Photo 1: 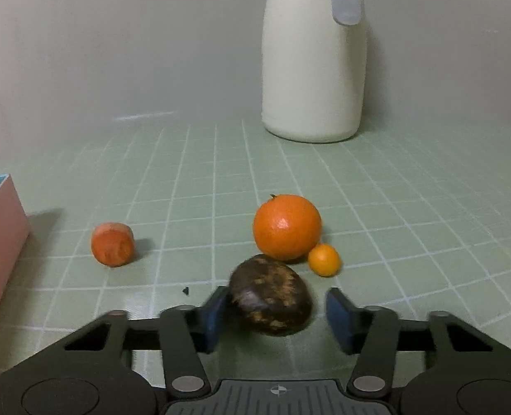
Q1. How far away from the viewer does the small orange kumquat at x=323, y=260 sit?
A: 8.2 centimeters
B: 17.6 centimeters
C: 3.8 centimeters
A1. B: 17.6 centimeters

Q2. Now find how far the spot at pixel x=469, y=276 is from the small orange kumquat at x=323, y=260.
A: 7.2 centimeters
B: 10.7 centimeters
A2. B: 10.7 centimeters

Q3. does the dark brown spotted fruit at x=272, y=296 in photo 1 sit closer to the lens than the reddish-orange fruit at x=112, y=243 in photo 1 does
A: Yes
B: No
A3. A: Yes

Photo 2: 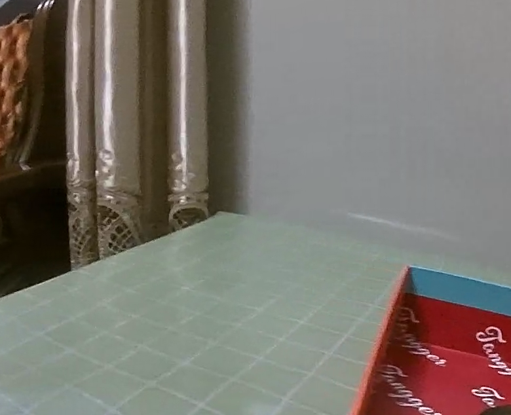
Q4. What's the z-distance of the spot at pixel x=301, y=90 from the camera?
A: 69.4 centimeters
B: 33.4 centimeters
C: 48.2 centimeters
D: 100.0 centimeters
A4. A: 69.4 centimeters

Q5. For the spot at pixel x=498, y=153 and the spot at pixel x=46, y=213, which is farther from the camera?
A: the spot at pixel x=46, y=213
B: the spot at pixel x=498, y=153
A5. A: the spot at pixel x=46, y=213

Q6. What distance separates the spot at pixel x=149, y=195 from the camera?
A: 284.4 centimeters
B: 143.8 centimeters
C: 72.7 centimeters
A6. C: 72.7 centimeters

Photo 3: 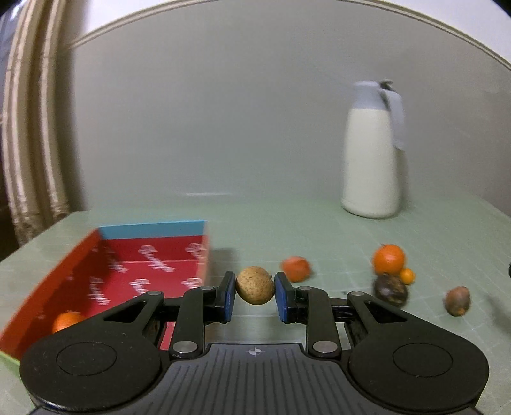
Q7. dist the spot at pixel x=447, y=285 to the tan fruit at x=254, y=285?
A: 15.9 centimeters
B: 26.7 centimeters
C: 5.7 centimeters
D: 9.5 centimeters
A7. B: 26.7 centimeters

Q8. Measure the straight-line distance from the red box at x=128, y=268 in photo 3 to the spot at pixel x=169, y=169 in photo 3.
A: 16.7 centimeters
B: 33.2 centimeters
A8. B: 33.2 centimeters

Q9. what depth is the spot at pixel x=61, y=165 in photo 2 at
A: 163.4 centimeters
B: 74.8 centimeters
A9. B: 74.8 centimeters

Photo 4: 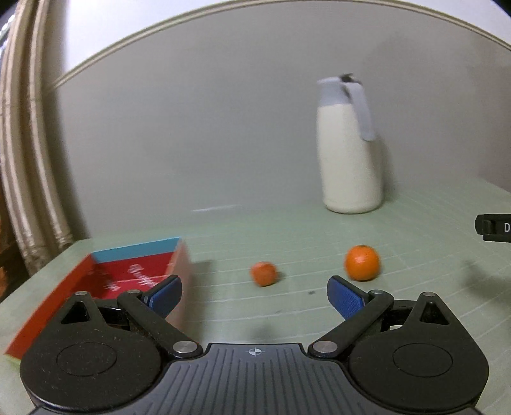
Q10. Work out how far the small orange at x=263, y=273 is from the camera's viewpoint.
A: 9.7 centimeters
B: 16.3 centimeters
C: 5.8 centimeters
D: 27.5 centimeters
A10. D: 27.5 centimeters

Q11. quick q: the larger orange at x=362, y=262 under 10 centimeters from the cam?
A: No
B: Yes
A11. A: No

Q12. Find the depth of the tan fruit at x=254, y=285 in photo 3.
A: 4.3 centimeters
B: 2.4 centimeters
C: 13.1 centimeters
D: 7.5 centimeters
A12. C: 13.1 centimeters

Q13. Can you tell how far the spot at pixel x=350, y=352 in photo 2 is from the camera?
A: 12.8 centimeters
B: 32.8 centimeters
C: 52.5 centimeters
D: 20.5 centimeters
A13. B: 32.8 centimeters

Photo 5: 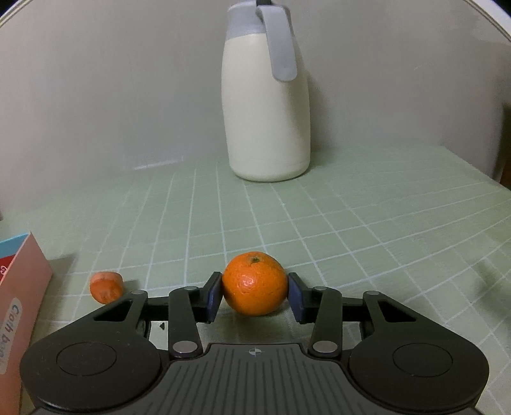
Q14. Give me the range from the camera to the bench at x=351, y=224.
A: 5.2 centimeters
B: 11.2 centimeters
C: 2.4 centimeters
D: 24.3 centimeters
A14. D: 24.3 centimeters

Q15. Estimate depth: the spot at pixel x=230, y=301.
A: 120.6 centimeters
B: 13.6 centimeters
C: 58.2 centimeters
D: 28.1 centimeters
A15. B: 13.6 centimeters

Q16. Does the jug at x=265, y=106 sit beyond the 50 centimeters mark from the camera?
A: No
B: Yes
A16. A: No

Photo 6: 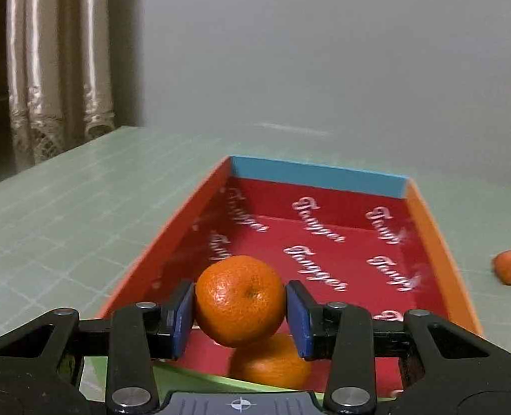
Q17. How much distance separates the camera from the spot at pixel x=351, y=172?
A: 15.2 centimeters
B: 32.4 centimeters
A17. B: 32.4 centimeters

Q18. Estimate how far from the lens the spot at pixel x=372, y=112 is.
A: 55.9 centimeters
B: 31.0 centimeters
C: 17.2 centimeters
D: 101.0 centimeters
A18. A: 55.9 centimeters

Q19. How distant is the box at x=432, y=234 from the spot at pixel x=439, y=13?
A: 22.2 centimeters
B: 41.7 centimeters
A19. B: 41.7 centimeters

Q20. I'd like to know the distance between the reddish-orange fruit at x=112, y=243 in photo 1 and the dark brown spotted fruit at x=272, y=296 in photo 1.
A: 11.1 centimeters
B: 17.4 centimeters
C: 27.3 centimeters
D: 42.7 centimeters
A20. A: 11.1 centimeters

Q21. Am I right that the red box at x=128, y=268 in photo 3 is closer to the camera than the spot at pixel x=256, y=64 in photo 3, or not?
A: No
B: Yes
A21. B: Yes

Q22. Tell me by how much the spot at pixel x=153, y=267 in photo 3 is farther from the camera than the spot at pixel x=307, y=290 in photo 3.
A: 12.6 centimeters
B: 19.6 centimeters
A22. B: 19.6 centimeters

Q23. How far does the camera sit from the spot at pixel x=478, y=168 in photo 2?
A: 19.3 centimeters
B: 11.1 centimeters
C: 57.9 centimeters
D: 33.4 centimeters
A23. C: 57.9 centimeters

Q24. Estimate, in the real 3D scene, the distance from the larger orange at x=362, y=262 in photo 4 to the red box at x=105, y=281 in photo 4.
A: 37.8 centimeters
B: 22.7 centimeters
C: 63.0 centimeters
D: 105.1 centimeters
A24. A: 37.8 centimeters

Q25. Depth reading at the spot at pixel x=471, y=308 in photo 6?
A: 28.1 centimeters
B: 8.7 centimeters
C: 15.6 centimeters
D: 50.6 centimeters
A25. C: 15.6 centimeters

